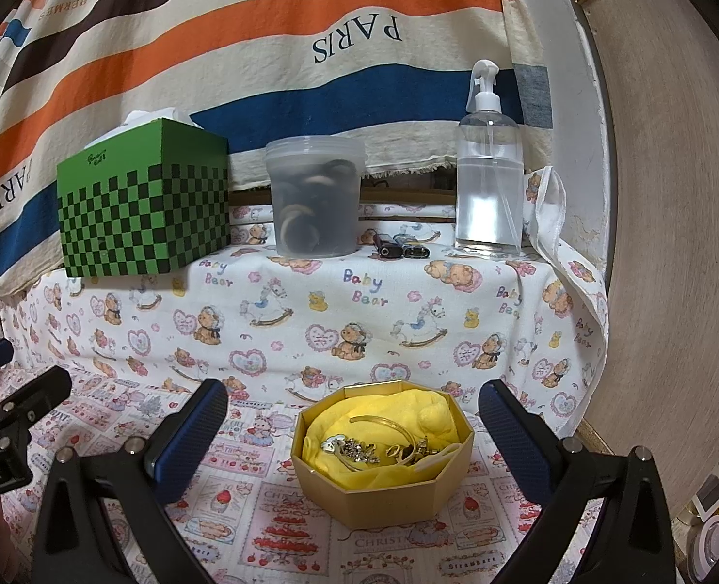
**Where along the depth axis is the surface at (201, 77), counting from the camera?**
Around 24.6 cm

**Where along the depth axis is the box at (381, 497), counting from the camera?**
Around 13.1 cm

**Where along the depth axis is the surface at (337, 504), counting from the camera?**
Around 14.0 cm

**Where along the depth axis is the surface at (472, 234), counting from the camera?**
Around 28.0 cm

